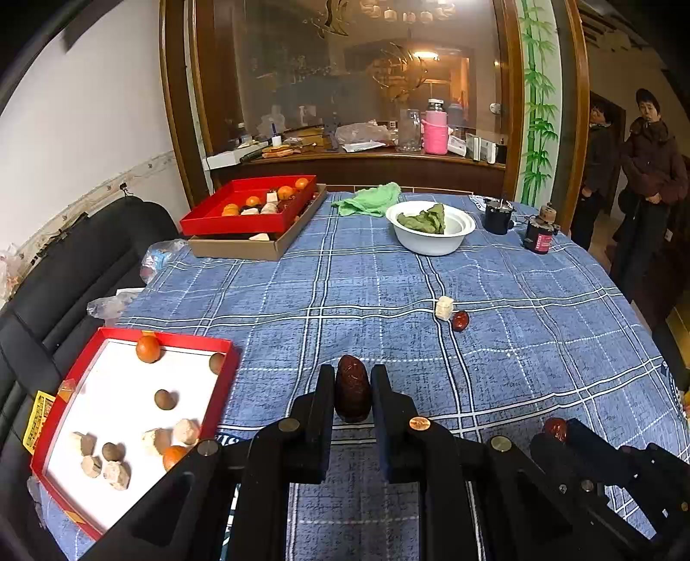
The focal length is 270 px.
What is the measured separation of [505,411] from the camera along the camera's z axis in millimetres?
207

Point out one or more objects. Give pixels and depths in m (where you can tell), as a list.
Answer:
- white bowl (431, 244): 0.388 m
- red tray (60, 389)
- dark red date (352, 389): 0.112 m
- cardboard box (241, 249): 0.435 m
- blue checked tablecloth (345, 276): 0.386 m
- green cloth (371, 203): 0.554 m

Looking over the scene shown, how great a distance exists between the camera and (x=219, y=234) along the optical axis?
1.501 feet

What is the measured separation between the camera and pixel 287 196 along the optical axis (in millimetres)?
514

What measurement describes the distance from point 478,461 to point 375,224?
1.625ft

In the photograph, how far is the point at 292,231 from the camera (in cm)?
46.5

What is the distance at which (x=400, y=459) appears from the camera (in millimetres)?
68

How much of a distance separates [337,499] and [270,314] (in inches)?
9.42

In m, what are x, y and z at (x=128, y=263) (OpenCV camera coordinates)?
(-0.965, -0.188, 0.872)

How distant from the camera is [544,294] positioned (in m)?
0.33

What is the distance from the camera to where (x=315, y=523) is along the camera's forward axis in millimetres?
152

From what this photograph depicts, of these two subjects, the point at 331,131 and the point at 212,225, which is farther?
the point at 331,131

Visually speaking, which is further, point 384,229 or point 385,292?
point 384,229

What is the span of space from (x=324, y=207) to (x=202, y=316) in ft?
1.28

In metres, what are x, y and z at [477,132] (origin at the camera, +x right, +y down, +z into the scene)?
(0.475, -0.628, 0.727)

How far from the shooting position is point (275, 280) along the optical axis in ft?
1.28

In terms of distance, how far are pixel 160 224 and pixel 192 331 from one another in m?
1.09

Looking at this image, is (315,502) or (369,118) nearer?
(315,502)
